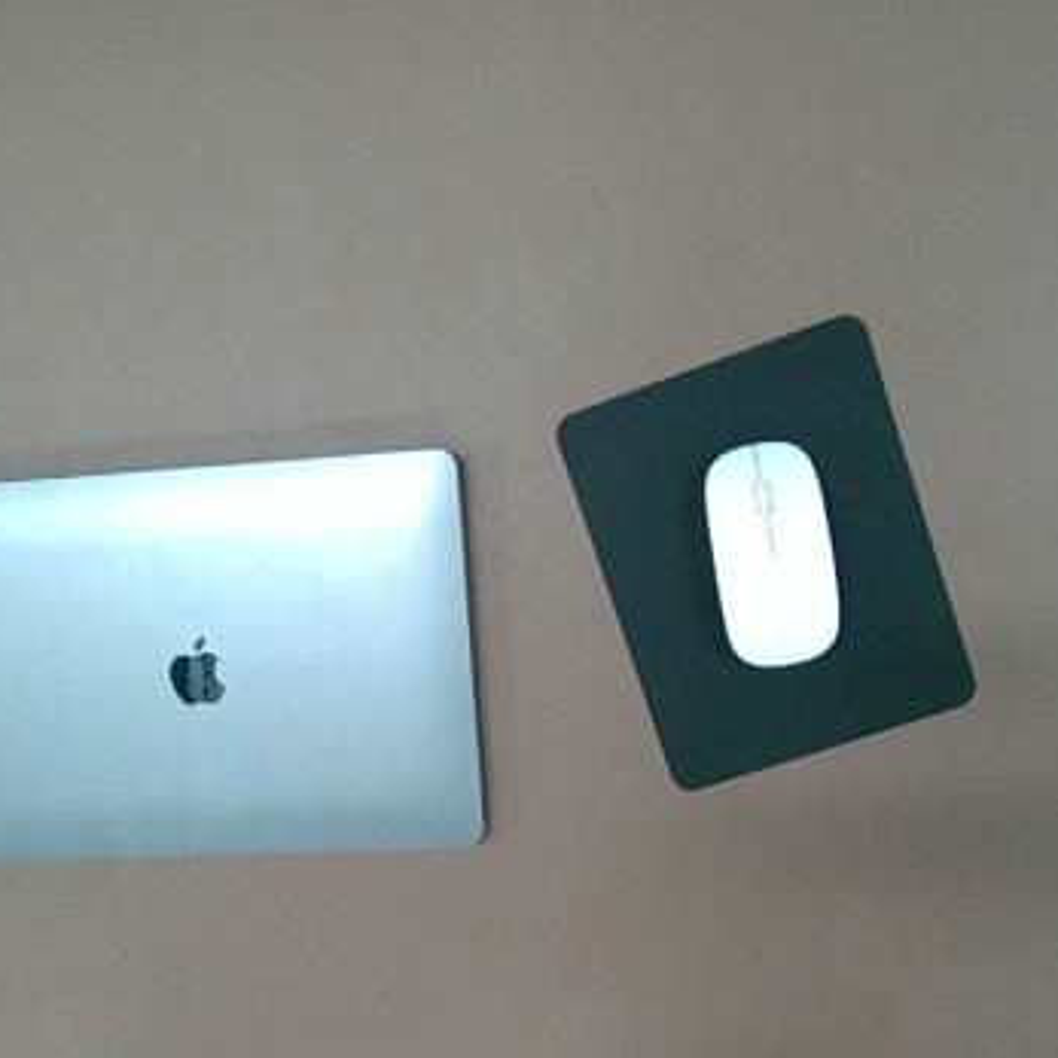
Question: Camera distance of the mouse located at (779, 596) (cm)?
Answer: Approx. 58.4 centimeters

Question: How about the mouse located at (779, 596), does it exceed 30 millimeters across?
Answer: Yes

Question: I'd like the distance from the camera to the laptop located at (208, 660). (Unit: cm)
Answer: Approx. 64.0 centimeters

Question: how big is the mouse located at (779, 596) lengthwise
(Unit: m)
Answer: Approx. 0.112 meters

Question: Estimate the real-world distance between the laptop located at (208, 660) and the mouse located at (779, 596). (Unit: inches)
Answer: Approx. 11.9 inches

